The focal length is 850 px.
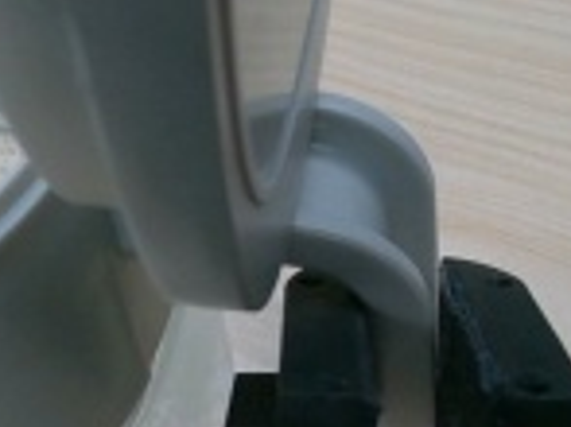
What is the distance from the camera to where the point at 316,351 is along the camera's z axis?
8.3 cm

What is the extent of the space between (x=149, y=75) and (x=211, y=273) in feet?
0.07

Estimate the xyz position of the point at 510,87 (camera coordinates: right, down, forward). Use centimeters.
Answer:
(6.7, -3.7, 25.1)

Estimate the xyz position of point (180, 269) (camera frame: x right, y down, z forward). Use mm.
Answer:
(-9, 5, 74)

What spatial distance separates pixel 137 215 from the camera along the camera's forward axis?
6.8cm

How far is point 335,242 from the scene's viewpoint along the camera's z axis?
3.58 inches

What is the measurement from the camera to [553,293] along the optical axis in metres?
0.19

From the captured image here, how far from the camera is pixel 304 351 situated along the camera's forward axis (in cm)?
8.3

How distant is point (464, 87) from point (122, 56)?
0.21 m

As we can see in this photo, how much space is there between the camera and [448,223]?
8.38 inches

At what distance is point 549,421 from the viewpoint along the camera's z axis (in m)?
0.07

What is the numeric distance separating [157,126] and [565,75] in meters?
0.22

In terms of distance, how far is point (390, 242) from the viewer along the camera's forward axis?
0.320ft

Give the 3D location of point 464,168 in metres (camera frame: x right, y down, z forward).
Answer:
(0.048, -0.012, 0.227)

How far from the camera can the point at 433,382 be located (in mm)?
97
